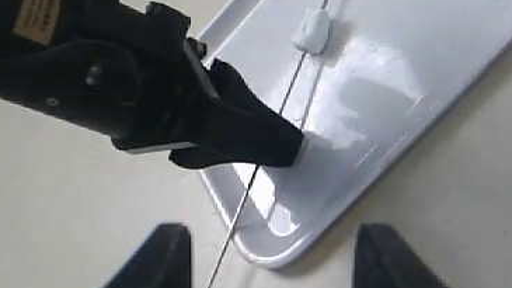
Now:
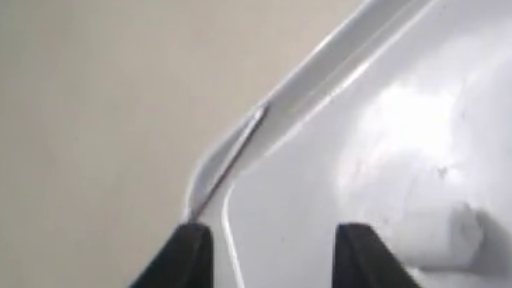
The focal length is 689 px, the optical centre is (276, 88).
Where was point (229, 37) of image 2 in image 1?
[184, 6]
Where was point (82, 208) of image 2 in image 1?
[73, 139]
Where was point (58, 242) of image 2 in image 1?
[53, 166]
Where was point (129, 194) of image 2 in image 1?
hidden
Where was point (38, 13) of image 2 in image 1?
hidden
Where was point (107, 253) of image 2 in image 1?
[100, 153]
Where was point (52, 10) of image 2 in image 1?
hidden
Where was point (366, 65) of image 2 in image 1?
out of view
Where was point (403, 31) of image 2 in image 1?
out of view
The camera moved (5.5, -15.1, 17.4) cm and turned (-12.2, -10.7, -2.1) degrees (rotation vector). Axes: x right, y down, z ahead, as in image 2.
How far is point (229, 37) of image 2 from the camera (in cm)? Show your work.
In image 1: (184, 6)
Lens distortion: small
Corrected for the turn = (184, 6) rotated by (12.2, 10.7, 2.1) degrees = (318, -149)
Disparity in y = -149 - 37 = -186 px
Pixels from centre = -149 - 88 = -237 px
Depth = (focal length * move down - pixels from centre * move ahead) / disparity = (689 * (-15.1) - (-237) * 17.4) / (-186) = (-10403.9 - (-4123.8)) / (-186) = -6280.1 / (-186) = 33.8 cm
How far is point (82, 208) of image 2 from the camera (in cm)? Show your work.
In image 1: (73, 139)
Lens distortion: small
Corrected for the turn = (73, 139) rotated by (12.2, 10.7, 2.1) degrees = (207, -13)
Disparity in y = -13 - 208 = -221 px
Pixels from centre = -13 - 88 = -101 px
Depth = (focal length * move down - pixels from centre * move ahead) / disparity = (689 * (-15.1) - (-101) * 17.4) / (-221) = (-10403.9 - (-1757.4)) / (-221) = -8646.5 / (-221) = 39.1 cm
